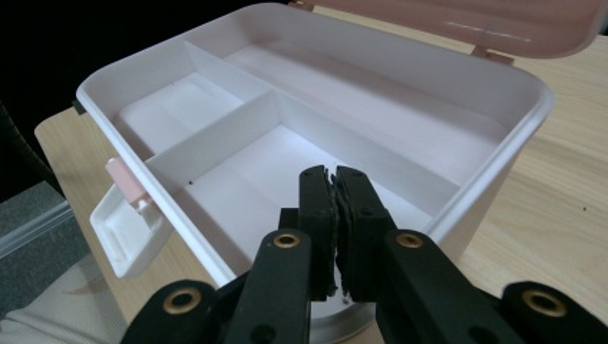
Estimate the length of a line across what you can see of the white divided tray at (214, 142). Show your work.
True size ~ 16.0 cm
Opposite edges: (122, 158), (550, 108)
Apparent size = sqrt((550 - 122)**2 + (158 - 108)**2) = 431 px
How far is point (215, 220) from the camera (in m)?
0.126
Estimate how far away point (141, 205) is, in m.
0.112
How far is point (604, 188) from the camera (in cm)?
24.6
